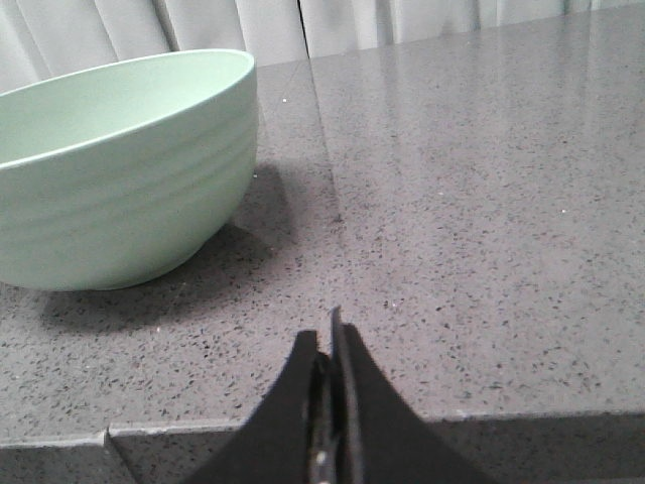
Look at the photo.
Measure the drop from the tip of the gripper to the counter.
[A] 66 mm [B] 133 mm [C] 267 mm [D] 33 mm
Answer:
A
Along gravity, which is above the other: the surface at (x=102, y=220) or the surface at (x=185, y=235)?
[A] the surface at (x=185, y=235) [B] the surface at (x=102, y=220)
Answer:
B
